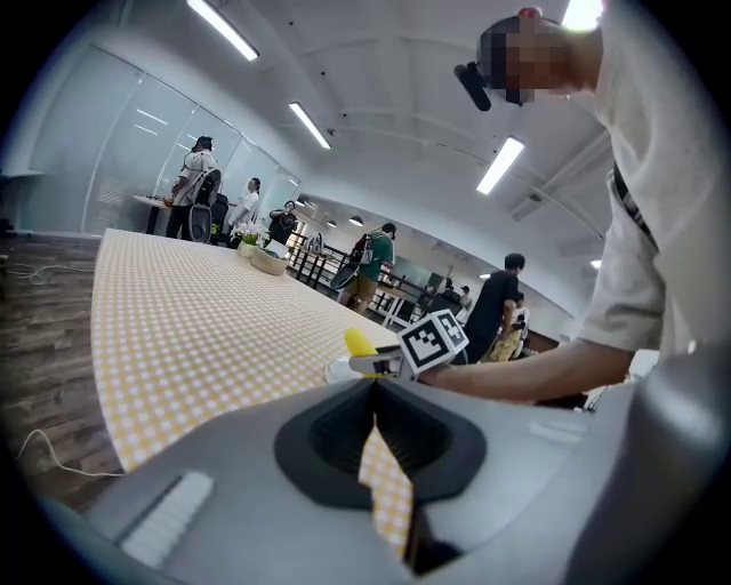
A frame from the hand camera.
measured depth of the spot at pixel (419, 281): 4.74m
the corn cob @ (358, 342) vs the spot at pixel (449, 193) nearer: The corn cob @ (358, 342)
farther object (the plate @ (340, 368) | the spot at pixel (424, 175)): The spot at pixel (424, 175)
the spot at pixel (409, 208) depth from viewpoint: 3.56m
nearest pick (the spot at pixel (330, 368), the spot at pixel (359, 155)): The spot at pixel (330, 368)
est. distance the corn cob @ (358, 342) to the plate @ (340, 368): 0.08m
